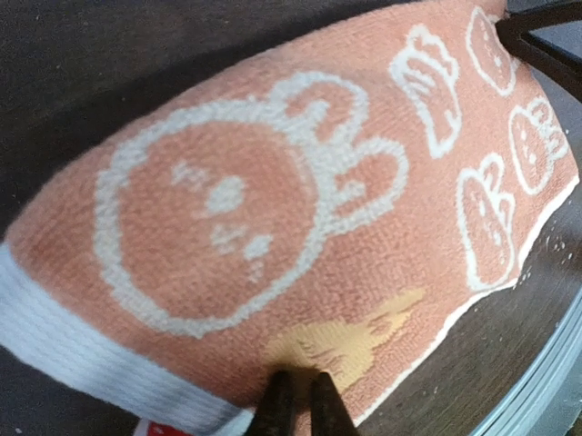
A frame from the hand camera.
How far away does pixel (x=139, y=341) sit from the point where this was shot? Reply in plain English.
From the lens, pixel (x=139, y=341) is about 7 centimeters away.
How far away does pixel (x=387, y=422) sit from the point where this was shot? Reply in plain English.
From the lens, pixel (x=387, y=422) is about 12 centimeters away.
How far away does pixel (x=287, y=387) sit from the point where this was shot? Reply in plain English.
From the lens, pixel (x=287, y=387) is about 8 centimeters away.
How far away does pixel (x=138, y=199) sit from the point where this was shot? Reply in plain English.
From the lens, pixel (x=138, y=199) is about 7 centimeters away.
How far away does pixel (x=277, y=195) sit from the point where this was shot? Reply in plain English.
From the lens, pixel (x=277, y=195) is about 8 centimeters away.
